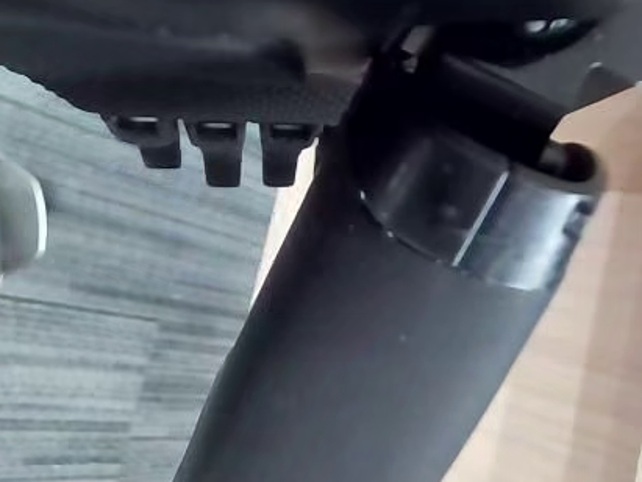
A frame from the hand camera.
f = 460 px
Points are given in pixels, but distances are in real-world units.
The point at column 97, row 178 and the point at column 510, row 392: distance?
Roughly 61.4 centimetres.
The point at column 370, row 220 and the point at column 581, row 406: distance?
Roughly 68.5 centimetres.
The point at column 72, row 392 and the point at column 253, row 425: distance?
Roughly 51.7 centimetres.
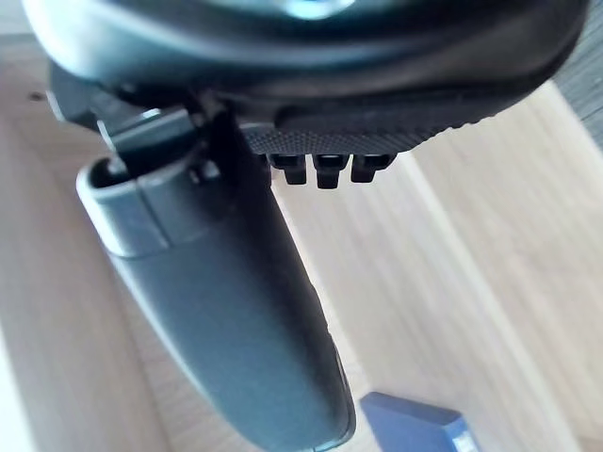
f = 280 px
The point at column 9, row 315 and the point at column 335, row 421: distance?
Roughly 22.4 centimetres.
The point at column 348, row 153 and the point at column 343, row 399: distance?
Roughly 6.9 centimetres.
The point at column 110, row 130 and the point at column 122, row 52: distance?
Roughly 1.1 centimetres.
